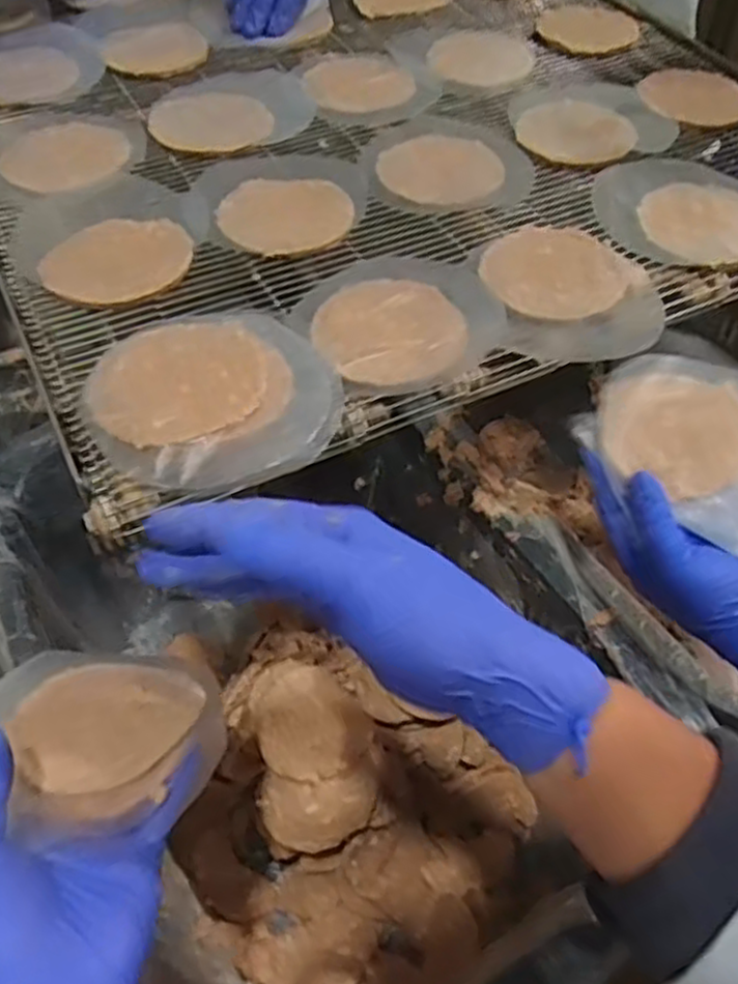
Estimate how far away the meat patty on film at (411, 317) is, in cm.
44.9
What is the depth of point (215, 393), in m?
0.39
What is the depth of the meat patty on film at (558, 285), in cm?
46.8
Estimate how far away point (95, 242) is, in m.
0.49
